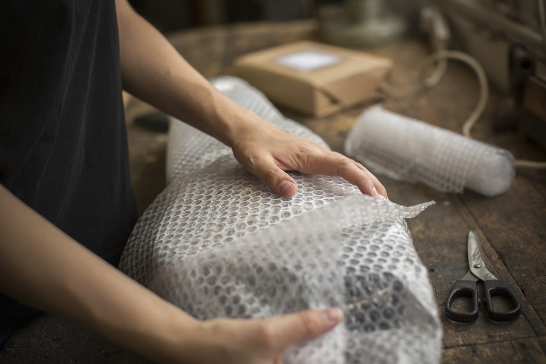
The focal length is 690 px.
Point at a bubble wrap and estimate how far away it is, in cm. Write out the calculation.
Position in the image: (428, 154)
Edges: (350, 133), (512, 177)
Apparent size = sqrt((512 - 350)^2 + (177 - 133)^2) = 168 px
Physical size ≈ 27.7 cm
Depth = focal length * physical size / apparent size = 690 * 27.7 / 168 = 113.8 cm
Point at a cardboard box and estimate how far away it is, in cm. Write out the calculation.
Position in the image: (314, 76)
Edges: (237, 71), (383, 79)
Apparent size = sqrt((383 - 237)^2 + (79 - 71)^2) = 146 px
Physical size ≈ 31.5 cm
Depth = focal length * physical size / apparent size = 690 * 31.5 / 146 = 148.9 cm
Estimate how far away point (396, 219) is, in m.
0.855
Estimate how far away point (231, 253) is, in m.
0.793
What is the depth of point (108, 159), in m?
0.975
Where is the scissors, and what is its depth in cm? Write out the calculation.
Position in the image: (488, 289)
Edges: (468, 231), (492, 320)
Apparent size = sqrt((492 - 468)^2 + (320 - 231)^2) = 92 px
Physical size ≈ 11.4 cm
Depth = focal length * physical size / apparent size = 690 * 11.4 / 92 = 85.5 cm
